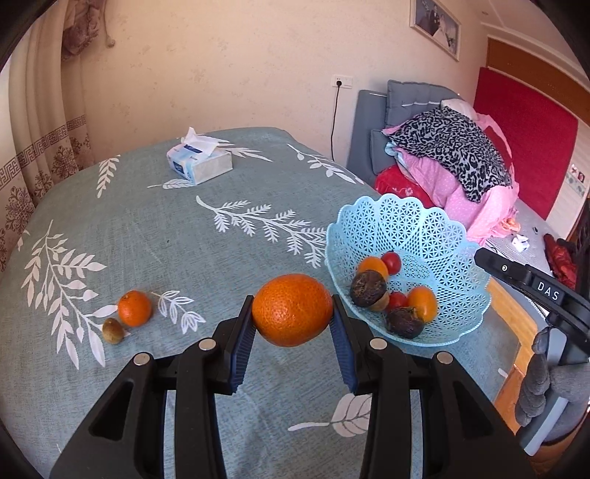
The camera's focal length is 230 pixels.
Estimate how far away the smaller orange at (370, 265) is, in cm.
26.1
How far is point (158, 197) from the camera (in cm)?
35.4
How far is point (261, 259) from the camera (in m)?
0.281
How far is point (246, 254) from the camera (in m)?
0.284
